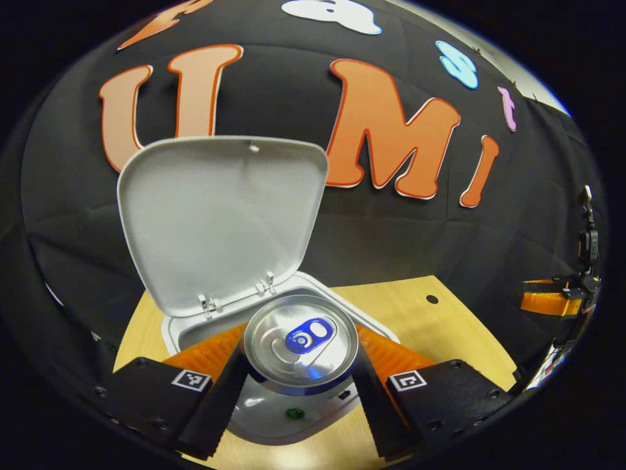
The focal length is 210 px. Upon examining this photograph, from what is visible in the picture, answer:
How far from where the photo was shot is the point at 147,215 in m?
0.12

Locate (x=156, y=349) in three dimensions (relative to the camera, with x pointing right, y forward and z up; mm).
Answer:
(-395, 346, -334)

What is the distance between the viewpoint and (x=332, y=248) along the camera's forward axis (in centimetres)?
55.9

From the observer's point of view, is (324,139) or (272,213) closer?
(272,213)

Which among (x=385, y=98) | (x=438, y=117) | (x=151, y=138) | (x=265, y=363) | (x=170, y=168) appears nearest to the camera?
(x=265, y=363)

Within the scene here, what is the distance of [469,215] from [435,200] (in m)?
0.27

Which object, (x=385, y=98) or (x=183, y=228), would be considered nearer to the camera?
(x=183, y=228)

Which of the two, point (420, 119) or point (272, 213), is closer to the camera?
point (272, 213)

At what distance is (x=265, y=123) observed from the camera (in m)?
0.31

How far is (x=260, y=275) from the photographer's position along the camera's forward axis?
0.27 meters

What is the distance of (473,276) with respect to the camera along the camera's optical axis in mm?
845

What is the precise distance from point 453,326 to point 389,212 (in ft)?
1.79

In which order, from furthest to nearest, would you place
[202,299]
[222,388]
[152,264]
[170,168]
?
[202,299]
[152,264]
[170,168]
[222,388]

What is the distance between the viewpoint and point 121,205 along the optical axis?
3.82 inches

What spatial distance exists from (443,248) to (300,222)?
708 millimetres

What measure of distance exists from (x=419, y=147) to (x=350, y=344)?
1.595 ft

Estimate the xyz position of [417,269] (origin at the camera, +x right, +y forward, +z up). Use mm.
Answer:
(430, 771, -152)

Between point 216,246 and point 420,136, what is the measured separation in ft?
1.59

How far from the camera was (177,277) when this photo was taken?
17.3 centimetres

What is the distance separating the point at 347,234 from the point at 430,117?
41.0 cm

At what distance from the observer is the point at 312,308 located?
0.12 metres

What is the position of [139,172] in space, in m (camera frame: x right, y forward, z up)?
(-0.115, 0.100, 0.051)

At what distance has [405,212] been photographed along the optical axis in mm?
536
